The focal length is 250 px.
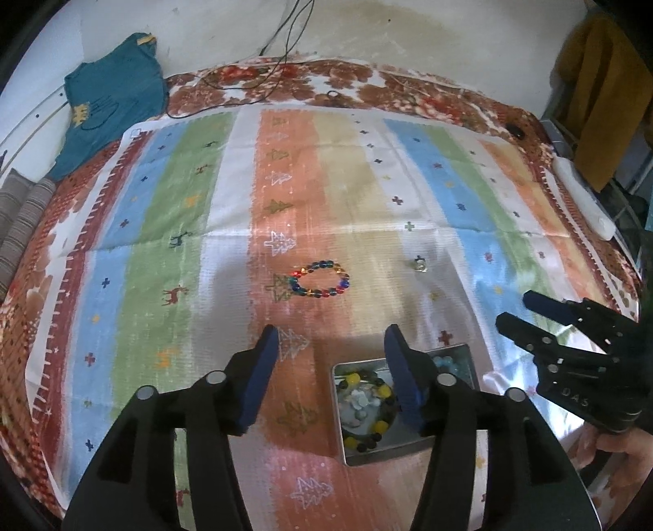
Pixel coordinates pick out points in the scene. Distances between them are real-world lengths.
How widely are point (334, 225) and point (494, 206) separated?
37.4 centimetres

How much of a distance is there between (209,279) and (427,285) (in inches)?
11.17

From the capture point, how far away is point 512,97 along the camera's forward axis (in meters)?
0.73

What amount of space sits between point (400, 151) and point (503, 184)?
305mm

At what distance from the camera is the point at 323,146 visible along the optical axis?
0.46 meters

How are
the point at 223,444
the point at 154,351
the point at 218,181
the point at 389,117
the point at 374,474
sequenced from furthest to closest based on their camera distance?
the point at 389,117 → the point at 218,181 → the point at 154,351 → the point at 374,474 → the point at 223,444

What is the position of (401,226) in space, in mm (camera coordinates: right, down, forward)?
(107, -66, 368)

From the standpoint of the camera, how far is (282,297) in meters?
0.29

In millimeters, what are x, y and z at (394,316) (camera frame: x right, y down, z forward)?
(78, 57, 296)

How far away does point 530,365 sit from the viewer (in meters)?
0.27

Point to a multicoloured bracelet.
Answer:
(319, 279)

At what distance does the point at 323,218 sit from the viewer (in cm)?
35.9

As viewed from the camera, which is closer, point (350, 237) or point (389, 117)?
point (350, 237)

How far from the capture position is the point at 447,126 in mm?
633

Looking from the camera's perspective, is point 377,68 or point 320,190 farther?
point 377,68

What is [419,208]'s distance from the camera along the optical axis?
396mm

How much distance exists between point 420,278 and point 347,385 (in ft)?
0.57

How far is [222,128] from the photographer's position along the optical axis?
458 mm
